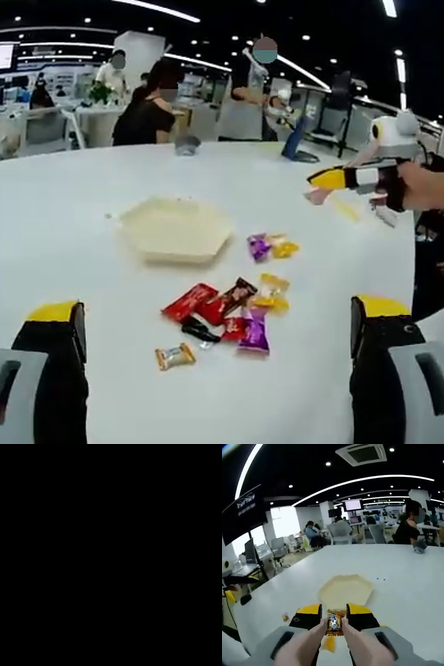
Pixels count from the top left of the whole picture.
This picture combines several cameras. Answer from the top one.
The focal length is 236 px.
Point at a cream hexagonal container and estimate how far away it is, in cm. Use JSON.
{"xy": [173, 228], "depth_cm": 46.8}
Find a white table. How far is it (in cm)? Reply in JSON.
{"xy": [18, 231], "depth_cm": 34.8}
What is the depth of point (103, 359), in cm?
19.4
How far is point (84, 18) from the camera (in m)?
3.509
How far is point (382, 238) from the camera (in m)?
0.563
